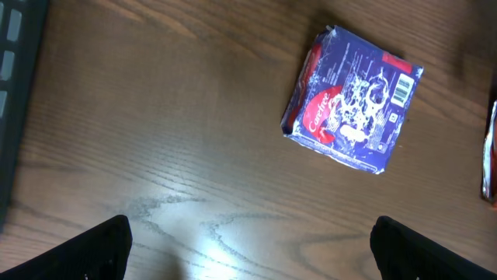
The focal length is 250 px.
gripper axis vs the purple packet at (344,116): inside 4 cm?
(a) No
(b) Yes
a
Find the distance between the purple packet at (344,116) and the camera.
(a) 6 cm
(b) 12 cm
(c) 26 cm
c
